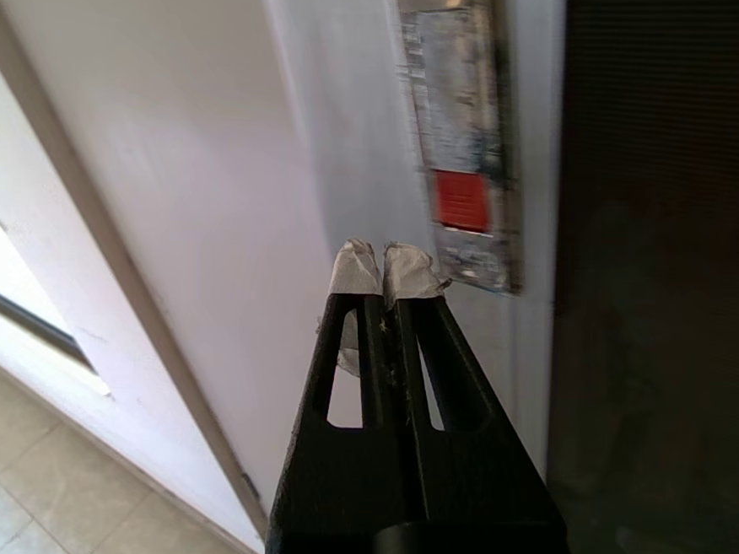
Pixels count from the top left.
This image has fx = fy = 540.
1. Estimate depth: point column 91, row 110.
24.4 inches from the camera.
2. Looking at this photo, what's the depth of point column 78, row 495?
Somewhere near 68.2 inches.
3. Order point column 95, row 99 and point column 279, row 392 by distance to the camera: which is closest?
Point column 95, row 99, by the look of it.
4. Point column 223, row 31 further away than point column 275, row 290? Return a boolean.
false
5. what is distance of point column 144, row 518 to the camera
Maybe 65.1 inches.
